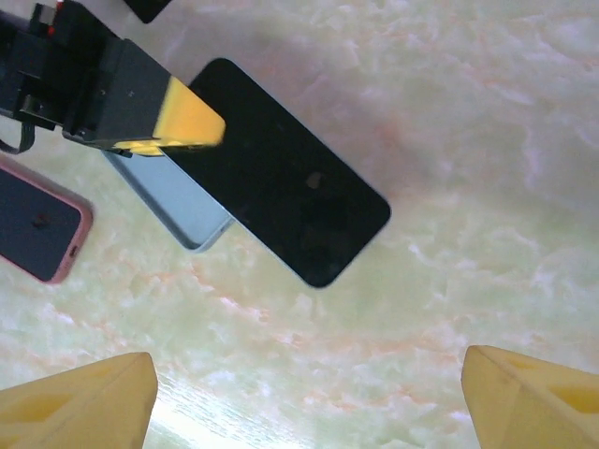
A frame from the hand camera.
| estimated depth of the pink cover @ (37, 224) | 32.4 centimetres |
| the pink cover @ (37, 224) to the grey-blue phone case @ (182, 210) straight line | 14.2 centimetres |
| farthest of the black phone @ (280, 206) and the desk @ (468, 139) | the desk |
